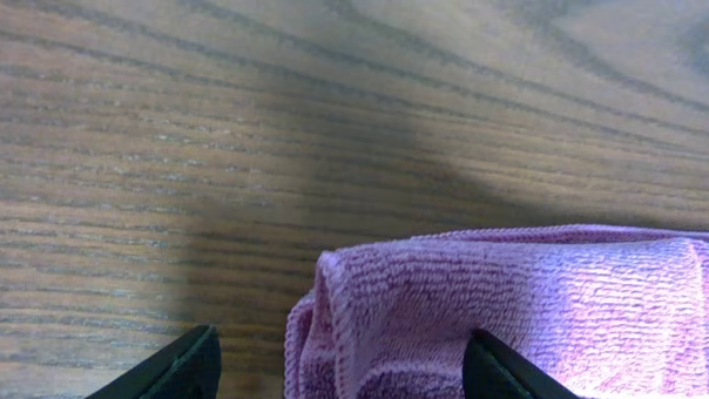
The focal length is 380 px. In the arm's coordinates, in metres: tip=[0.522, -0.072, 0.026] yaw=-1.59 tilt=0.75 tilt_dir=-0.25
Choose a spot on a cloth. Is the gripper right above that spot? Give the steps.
Cloth: at (591, 293)
Going straight down, the gripper lands at: (337, 347)
Error right in the picture ≈ 0.077 m
Error up in the picture ≈ 0.014 m
Picture right, in the arm's axes = (cos(yaw), sin(yaw)) = (cos(-1.59), sin(-1.59)) = (-0.019, -1.000)
Picture up, in the arm's axes = (-sin(yaw), cos(yaw)) = (1.000, -0.019)
Move = error right × picture right + error up × picture up = 0.077 × (-0.019, -1.000) + 0.014 × (1.000, -0.019) = (0.013, -0.077) m
New position = tip + move = (0.522, -0.072) + (0.013, -0.077) = (0.535, -0.149) m
Distance to move = √(0.013² + (-0.077)²) = 0.078 m
Lined up (within 0.02 m)? 0.078 ≥ 0.02, so no
